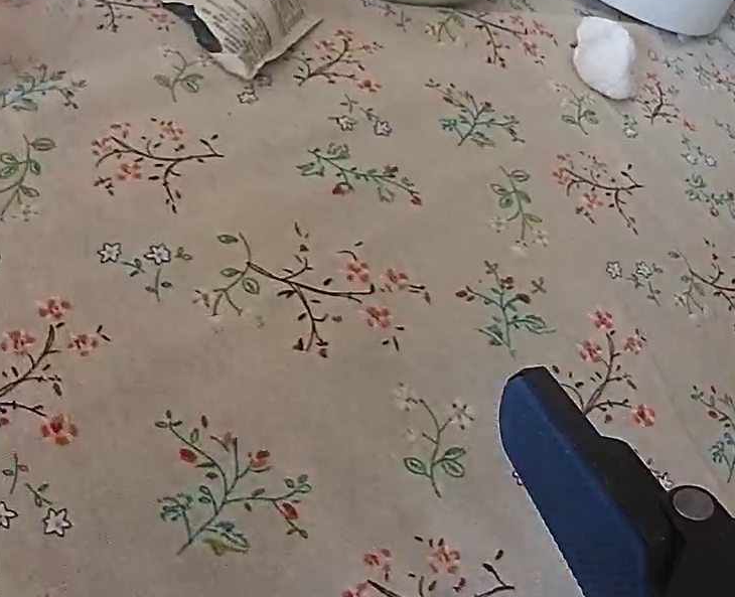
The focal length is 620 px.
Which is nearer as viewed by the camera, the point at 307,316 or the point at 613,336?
the point at 307,316

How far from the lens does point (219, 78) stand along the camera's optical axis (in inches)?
10.48

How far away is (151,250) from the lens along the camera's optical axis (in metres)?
0.212

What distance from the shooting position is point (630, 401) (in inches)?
9.12

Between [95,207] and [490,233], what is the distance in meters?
0.161

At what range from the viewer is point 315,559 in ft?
0.573

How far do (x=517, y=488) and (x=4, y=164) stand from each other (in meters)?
0.230

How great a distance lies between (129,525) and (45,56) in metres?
0.218

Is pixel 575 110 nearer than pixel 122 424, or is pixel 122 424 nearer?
pixel 122 424

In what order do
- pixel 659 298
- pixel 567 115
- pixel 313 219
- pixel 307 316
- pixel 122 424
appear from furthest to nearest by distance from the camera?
pixel 567 115
pixel 659 298
pixel 313 219
pixel 307 316
pixel 122 424

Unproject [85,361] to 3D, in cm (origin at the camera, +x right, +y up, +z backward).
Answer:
(-9.0, -2.3, -18.6)

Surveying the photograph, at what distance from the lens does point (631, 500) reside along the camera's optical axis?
0.259 ft

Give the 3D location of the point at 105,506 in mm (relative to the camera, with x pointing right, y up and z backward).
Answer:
(-74, -65, -165)

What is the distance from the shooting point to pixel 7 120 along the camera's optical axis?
0.729 feet

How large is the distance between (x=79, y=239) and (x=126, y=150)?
0.047 meters

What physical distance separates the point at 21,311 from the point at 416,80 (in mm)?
217

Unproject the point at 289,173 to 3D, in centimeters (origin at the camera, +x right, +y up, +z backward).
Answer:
(-3.1, 5.1, -24.6)

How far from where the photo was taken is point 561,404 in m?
0.102

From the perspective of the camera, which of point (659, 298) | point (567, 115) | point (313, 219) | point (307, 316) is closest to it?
point (307, 316)

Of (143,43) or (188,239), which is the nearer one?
(188,239)

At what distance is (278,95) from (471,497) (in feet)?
0.628

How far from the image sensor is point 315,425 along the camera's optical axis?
19.7 cm

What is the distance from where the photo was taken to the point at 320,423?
19.7 centimetres
